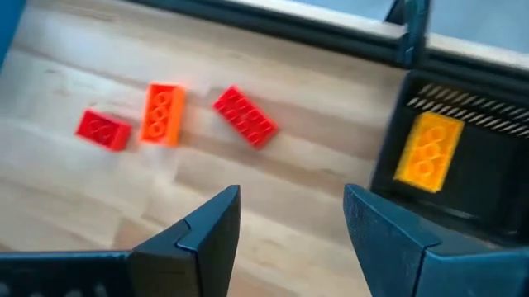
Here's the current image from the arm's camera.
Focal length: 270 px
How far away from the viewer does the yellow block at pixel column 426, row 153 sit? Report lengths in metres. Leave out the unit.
0.240
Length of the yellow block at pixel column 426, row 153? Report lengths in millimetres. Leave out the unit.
69
